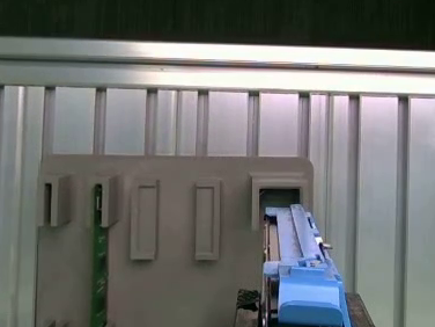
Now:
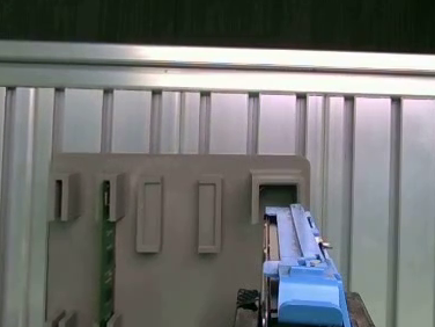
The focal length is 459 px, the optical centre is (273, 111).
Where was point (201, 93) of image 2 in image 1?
[199, 92]
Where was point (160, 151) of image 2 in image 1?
[155, 152]
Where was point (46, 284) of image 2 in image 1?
[36, 293]
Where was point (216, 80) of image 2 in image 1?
[215, 78]
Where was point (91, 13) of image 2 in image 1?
[89, 12]
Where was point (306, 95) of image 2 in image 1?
[308, 94]
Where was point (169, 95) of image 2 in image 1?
[165, 94]
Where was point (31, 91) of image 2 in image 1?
[20, 89]
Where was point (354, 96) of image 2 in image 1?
[359, 95]
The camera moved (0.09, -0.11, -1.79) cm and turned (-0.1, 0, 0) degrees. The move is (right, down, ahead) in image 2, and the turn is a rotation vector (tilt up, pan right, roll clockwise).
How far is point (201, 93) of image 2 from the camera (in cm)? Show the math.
Match in image 1: (199, 92)
Lens distortion: small
Corrected for the turn = (199, 92) rotated by (0.1, 0, 0) degrees = (199, 91)
Shift in x = 199 - 201 = -2 px, too small to triangulate
Depth ≈ 37.6 cm
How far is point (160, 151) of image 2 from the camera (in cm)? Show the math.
Match in image 1: (155, 152)
Lens distortion: small
Corrected for the turn = (155, 152) rotated by (0.1, 0, 0) degrees = (155, 151)
Shift in x = 155 - 160 = -5 px, too small to triangulate
Depth ≈ 37.1 cm
